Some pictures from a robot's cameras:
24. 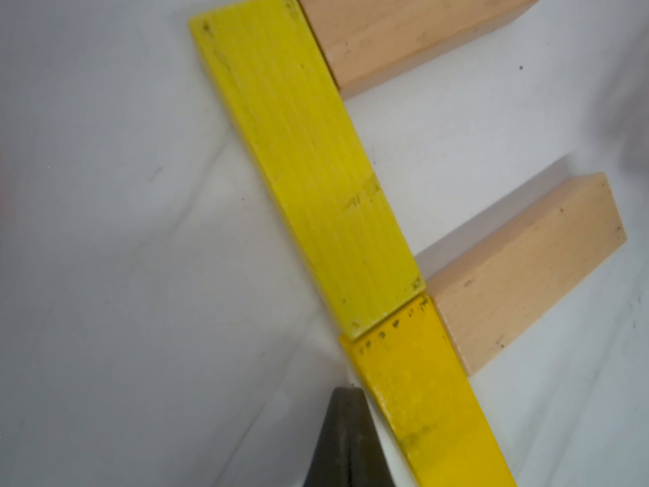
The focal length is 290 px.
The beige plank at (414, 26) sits 8.4 cm from the camera.
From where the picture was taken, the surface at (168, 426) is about 8.6 cm away.
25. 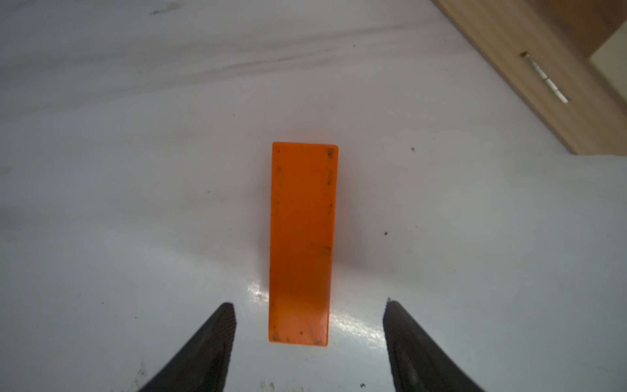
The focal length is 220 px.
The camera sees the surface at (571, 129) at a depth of 9.3 cm.
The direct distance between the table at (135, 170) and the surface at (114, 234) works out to 3.6 cm.
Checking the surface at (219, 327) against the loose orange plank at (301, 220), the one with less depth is the surface at (219, 327).
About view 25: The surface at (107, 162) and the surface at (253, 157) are 7.8 cm apart.
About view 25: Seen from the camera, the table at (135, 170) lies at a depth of 11.5 cm.
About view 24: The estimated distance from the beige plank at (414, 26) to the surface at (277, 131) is 5.2 cm.
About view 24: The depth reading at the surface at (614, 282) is 12.2 cm.
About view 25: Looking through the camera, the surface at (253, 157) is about 11.1 cm away.
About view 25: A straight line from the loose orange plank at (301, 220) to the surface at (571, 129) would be 12.0 cm long.
